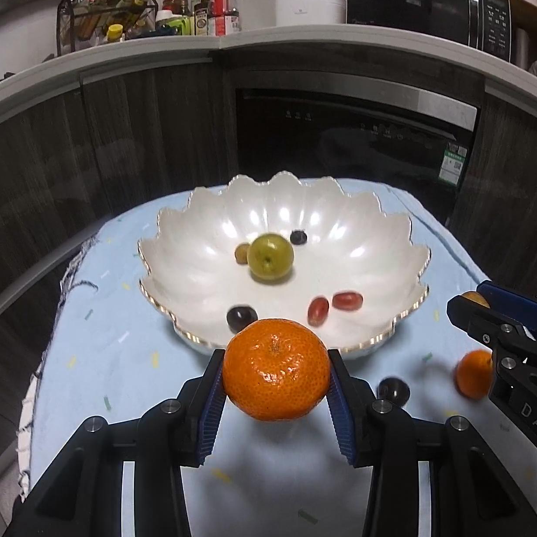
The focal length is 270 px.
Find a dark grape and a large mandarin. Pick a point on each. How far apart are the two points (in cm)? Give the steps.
Dark grape: at (242, 317), depth ≈ 22.3 cm
Large mandarin: at (276, 369), depth ≈ 9.1 cm
Offset in the image plane ≈ 2.8 cm
Depth offset = 22.3 - 9.1 = 13.2 cm
Distance = sqrt(offset in the image plane^2 + depth offset^2) = sqrt(2.8^2 + 13.2^2) = 13.5 cm
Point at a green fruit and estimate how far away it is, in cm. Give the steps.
Pixel: (270, 257)
Opposite edges: (270, 233), (270, 282)
Apparent size = 282 - 233 = 49 px
Real size ≈ 5.0 cm
Distance from the camera = focal length * real size / apparent size = 270 * 5.0 / 49 = 27.6 cm
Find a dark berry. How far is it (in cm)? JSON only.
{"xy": [299, 237], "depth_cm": 32.5}
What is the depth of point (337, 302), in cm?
25.3
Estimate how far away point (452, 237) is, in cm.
34.8
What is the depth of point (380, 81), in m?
0.37
